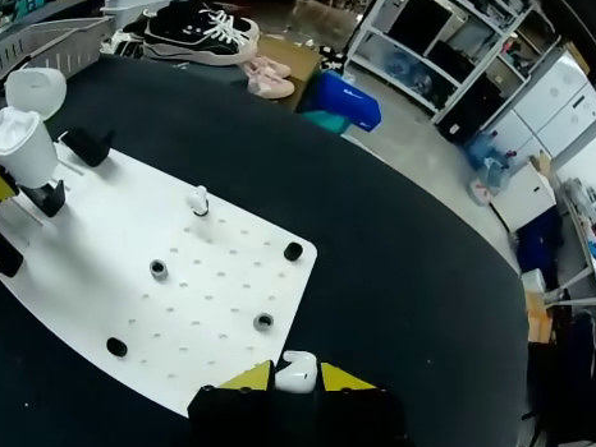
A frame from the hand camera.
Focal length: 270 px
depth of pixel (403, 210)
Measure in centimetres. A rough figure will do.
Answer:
31 centimetres or so.
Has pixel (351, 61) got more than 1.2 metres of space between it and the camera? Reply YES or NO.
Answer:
YES.
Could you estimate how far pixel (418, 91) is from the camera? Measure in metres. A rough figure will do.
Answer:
I'd estimate 2.49 metres.
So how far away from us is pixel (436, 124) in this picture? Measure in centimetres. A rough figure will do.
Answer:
261 centimetres or so.
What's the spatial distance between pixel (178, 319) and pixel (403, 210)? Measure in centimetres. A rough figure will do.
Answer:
Looks like 27 centimetres.
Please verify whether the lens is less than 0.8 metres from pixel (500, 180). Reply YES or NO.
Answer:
NO.
